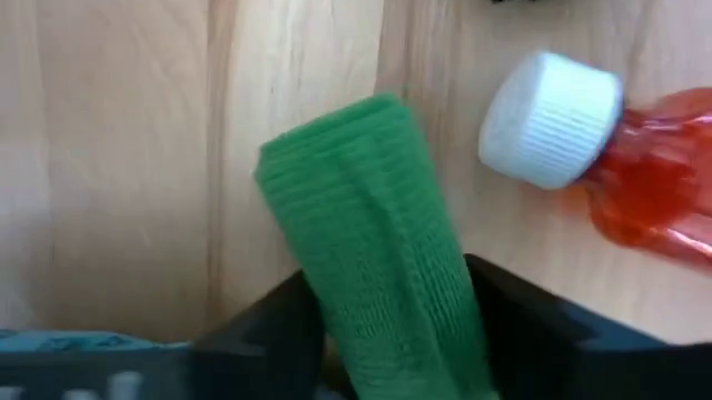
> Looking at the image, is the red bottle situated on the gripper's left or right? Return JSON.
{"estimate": "right"}
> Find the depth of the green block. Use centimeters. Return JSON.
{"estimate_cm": 7.6}
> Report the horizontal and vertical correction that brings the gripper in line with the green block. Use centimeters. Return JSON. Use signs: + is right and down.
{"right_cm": -0.6, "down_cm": -1.9}
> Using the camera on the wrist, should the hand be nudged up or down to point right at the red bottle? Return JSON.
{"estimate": "up"}
